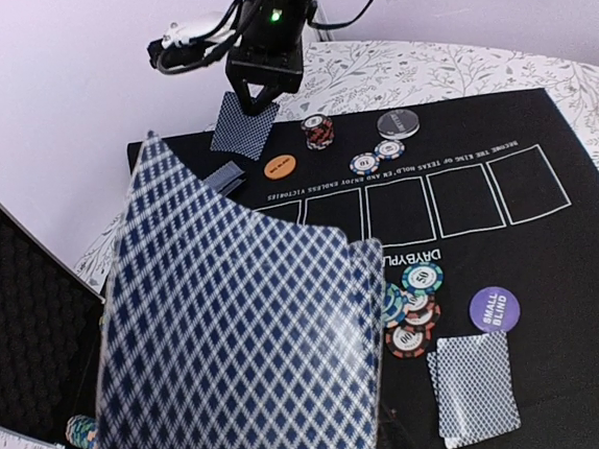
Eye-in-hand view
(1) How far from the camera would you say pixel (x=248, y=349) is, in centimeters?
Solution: Around 6.6 cm.
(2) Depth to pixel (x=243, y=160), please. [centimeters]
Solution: Around 55.7 cm.
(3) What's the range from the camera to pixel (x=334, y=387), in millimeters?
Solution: Around 69 mm.
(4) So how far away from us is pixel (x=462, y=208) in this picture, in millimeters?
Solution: Around 357 mm.
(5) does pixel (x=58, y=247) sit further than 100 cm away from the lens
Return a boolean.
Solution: False
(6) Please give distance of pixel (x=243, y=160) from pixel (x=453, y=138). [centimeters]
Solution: Around 31.8 cm.
